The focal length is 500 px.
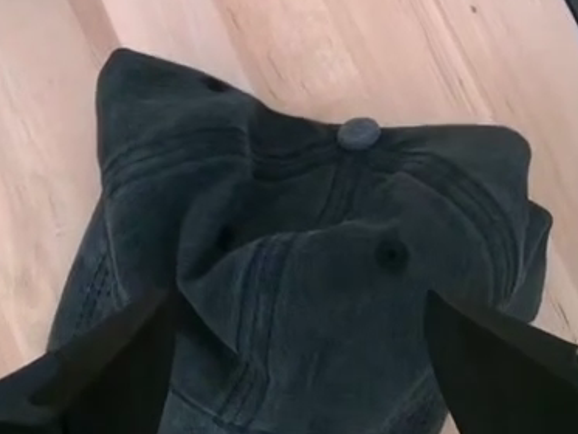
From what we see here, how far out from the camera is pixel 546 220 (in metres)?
0.190

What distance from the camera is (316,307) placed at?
16.2 cm

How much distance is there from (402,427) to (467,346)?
118mm

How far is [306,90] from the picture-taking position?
23.0cm

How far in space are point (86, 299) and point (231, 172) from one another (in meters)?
0.086

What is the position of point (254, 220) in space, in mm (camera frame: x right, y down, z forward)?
(-13, 1, 187)

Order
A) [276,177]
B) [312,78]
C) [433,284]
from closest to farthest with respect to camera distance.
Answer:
[433,284], [276,177], [312,78]

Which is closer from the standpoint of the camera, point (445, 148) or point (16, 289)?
point (445, 148)

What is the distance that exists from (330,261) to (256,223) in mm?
39

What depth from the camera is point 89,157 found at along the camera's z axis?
21.8 cm

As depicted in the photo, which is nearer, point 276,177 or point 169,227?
point 169,227

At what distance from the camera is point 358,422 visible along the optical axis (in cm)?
17.3

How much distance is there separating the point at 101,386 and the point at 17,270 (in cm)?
17.1

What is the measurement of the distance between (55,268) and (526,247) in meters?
0.187

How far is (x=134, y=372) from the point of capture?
0.077 metres

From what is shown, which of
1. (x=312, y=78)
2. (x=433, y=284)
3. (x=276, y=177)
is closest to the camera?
(x=433, y=284)

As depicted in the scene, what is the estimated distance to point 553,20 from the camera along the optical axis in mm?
244

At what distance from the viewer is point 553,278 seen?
230mm

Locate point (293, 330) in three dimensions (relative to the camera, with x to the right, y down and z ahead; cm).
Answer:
(0.1, 3.7, 16.3)

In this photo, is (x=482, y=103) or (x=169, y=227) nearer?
(x=169, y=227)

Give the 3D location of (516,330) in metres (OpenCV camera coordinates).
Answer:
(0.037, 0.019, 0.084)

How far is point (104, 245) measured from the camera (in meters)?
0.207

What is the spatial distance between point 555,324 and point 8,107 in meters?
0.263
